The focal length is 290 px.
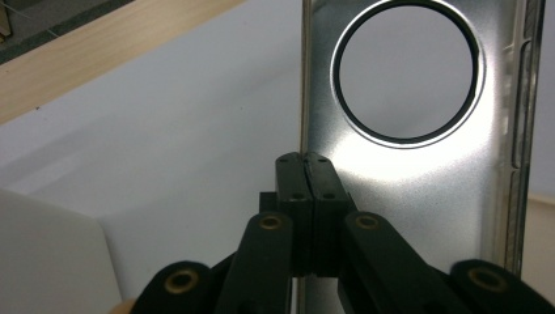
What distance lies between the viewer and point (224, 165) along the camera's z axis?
19.6 cm

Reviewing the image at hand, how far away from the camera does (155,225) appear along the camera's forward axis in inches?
7.28

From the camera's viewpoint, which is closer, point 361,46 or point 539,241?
point 361,46

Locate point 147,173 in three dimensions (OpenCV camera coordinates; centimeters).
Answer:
(-9.1, 1.1, 19.9)

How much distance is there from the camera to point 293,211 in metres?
0.075

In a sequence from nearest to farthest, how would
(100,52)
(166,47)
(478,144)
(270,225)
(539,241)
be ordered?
(270,225) → (478,144) → (539,241) → (166,47) → (100,52)

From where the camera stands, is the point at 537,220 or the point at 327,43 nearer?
the point at 327,43

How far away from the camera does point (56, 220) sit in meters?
0.142

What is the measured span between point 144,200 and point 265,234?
6.12 inches

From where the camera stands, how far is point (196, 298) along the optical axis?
49 millimetres

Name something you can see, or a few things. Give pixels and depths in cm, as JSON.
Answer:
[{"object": "white tray", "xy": [45, 255], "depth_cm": 12.6}, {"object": "grey phone case", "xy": [405, 190], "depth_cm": 10.3}]

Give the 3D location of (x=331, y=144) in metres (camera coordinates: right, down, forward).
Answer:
(0.020, -0.005, 0.105)

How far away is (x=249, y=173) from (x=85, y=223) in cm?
10.1

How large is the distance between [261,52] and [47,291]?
0.197 m

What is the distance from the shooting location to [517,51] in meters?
0.092

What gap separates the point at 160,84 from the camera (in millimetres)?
227

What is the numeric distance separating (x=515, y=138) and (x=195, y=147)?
6.92 inches

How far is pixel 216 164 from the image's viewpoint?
197mm
